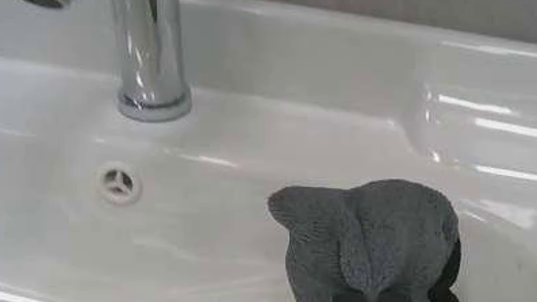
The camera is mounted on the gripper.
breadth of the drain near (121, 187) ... 0.027m
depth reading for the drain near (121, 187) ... 0.336m
